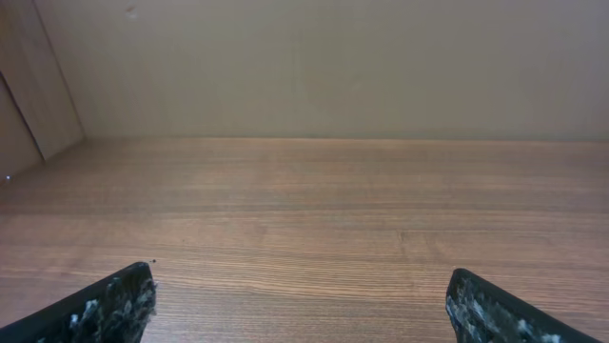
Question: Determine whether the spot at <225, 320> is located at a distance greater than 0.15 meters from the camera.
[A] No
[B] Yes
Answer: [B] Yes

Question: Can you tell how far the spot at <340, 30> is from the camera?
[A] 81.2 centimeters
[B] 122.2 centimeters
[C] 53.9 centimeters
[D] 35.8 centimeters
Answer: [C] 53.9 centimeters

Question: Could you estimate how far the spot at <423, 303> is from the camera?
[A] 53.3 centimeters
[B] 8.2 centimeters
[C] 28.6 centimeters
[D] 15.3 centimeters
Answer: [C] 28.6 centimeters

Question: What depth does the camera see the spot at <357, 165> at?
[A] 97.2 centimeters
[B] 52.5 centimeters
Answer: [B] 52.5 centimeters

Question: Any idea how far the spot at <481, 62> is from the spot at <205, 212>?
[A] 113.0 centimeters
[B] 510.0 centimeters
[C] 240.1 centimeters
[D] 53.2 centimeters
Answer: [D] 53.2 centimeters

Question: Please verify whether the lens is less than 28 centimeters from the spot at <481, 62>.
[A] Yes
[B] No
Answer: [B] No

